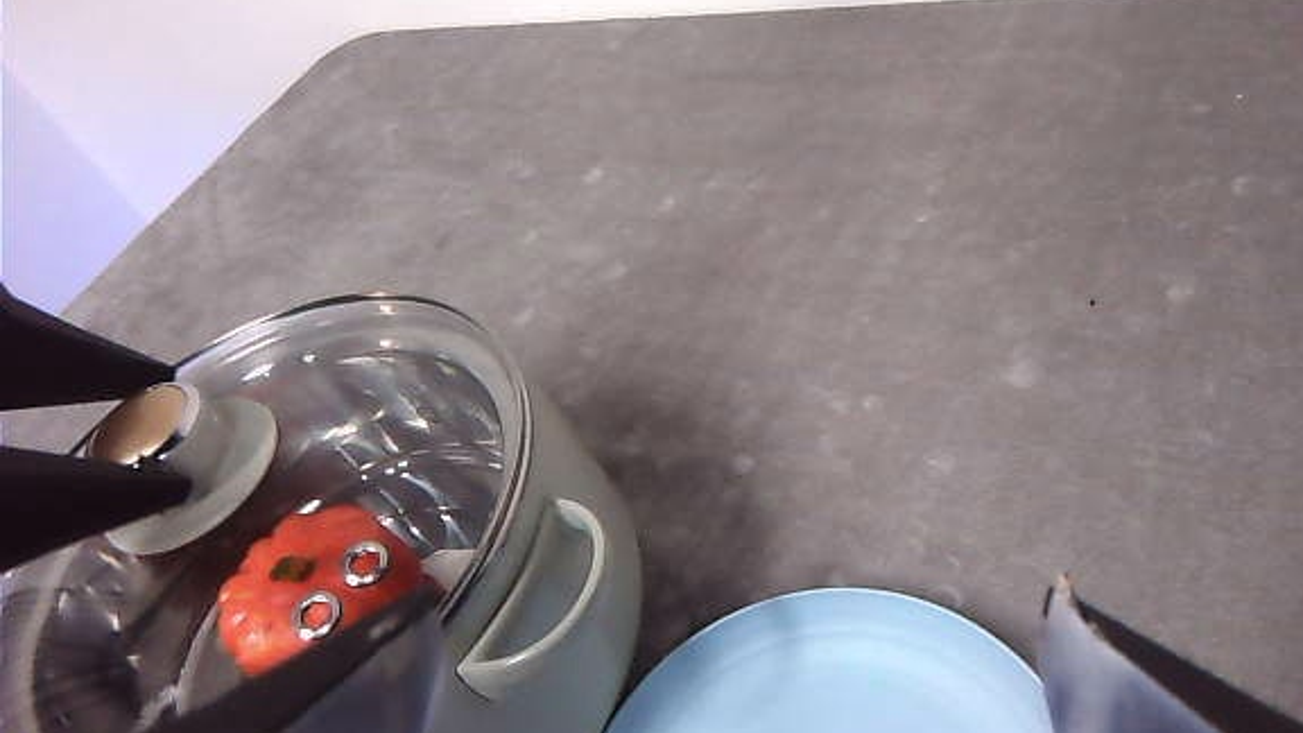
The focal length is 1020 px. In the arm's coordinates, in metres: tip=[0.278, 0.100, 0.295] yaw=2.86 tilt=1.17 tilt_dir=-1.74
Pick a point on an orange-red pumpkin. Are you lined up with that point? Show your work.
Orange-red pumpkin: pixel (306, 587)
Going straight down, the gripper lands: below the image
Error right in the image ≈ -0.218 m
Error up in the image ≈ 0.160 m
Image right, in the arm's axes = (cos(yaw), sin(yaw)) = (cos(2.86), sin(2.86)) = (-0.961, 0.278)
Image up, in the arm's axes = (-sin(yaw), cos(yaw)) = (-0.278, -0.961)
Move = error right × image right + error up × image up = -0.218 × (-0.961, 0.278) + 0.160 × (-0.278, -0.961) = (0.165, -0.214) m
Target = tip + move = (0.278, 0.100) + (0.165, -0.214) = (0.443, -0.114) m
Distance to move = √(0.165² + (-0.214)²) = 0.270 m
Lined up (within 0.02 m)? 0.270 ≥ 0.02, so no
